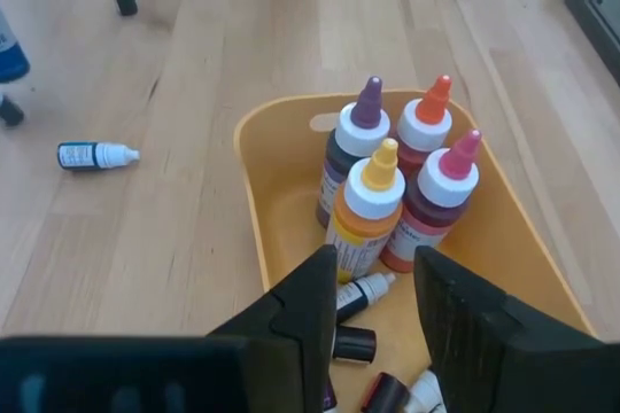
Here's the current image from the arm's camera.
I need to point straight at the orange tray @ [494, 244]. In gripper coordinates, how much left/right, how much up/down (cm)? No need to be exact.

8 centimeters right / 4 centimeters down

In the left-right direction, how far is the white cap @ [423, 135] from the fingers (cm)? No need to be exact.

3 centimeters right

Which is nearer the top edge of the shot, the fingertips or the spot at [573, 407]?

the fingertips

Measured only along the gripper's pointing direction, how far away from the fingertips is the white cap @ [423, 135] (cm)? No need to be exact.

10 centimeters

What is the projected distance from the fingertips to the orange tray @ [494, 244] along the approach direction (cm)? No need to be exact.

10 centimeters

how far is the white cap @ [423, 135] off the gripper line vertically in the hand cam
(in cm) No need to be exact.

2 centimeters up

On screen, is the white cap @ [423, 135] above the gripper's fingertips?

yes

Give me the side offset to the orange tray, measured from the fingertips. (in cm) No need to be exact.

8 centimeters right

